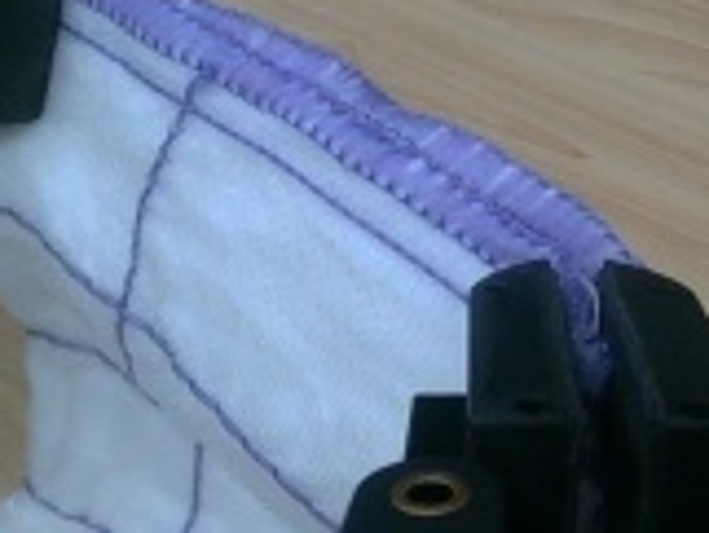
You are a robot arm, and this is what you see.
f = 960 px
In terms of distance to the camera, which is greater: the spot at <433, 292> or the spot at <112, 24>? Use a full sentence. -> Checking the spot at <433, 292> against the spot at <112, 24>, the farther from the camera turns out to be the spot at <112, 24>.
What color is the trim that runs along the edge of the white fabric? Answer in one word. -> Purple
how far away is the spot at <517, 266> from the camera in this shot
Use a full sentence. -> Relative to the camera, the spot at <517, 266> sits at a depth of 9.3 centimetres.
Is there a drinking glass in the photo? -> No, there is no drinking glass in view.
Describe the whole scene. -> A piece of white fabric with dark stitched lines and a purple edging stretches across the view, with its edge held between black gripper fingers at the lower right. Another black part shows at the upper left corner. A light wood-grain surface lies behind the fabric.
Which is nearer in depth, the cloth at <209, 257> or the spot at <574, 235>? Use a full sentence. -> Of the cloth at <209, 257> and the spot at <574, 235>, the shallower in depth is the spot at <574, 235>.
